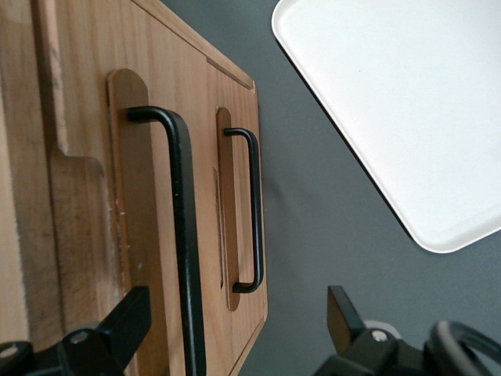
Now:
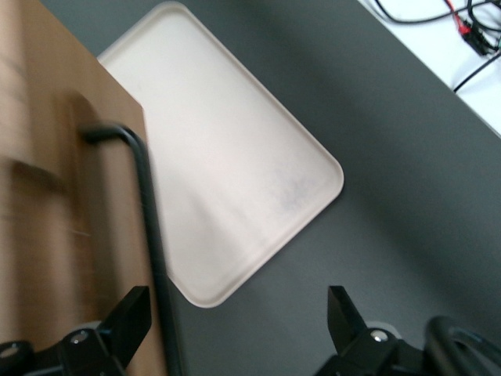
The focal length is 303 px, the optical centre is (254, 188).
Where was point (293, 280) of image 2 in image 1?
out of view
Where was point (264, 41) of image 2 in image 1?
out of view
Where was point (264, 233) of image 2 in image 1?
out of view
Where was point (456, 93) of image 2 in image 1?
out of view
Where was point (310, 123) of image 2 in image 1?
out of view
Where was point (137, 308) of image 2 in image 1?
on the gripper
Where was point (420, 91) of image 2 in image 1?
out of view
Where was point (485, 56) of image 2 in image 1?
out of view
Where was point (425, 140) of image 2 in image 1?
out of view
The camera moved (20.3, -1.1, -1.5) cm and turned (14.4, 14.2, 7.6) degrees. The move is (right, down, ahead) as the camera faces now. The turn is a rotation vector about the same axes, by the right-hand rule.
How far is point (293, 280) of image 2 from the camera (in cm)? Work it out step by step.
Match in image 1: out of view, so can't triangulate
Estimated depth ≈ 40.1 cm
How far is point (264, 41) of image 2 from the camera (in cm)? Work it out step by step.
Match in image 1: out of view, so can't triangulate
Estimated depth ≈ 44.4 cm
